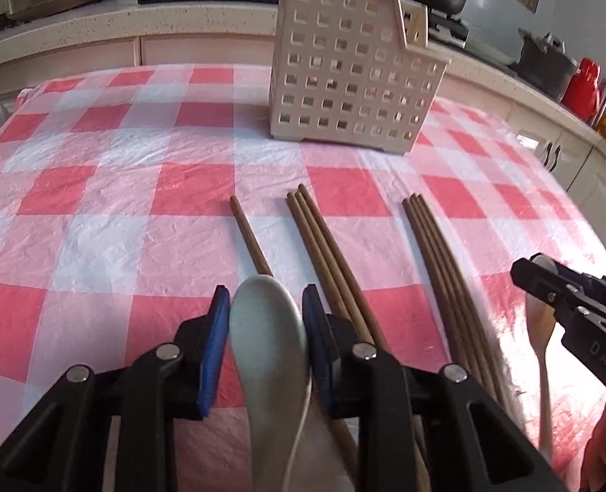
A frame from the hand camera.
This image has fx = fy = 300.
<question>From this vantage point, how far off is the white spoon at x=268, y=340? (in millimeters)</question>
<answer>About 107mm.</answer>
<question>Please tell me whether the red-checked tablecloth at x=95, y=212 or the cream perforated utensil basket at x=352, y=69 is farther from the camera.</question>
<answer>The cream perforated utensil basket.</answer>
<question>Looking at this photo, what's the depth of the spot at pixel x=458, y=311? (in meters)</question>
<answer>About 0.17m.</answer>
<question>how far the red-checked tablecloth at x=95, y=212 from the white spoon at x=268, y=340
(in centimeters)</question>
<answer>About 15cm.</answer>
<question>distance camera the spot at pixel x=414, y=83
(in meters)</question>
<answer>About 0.22m.</answer>
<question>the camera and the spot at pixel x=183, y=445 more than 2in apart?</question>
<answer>Yes.</answer>
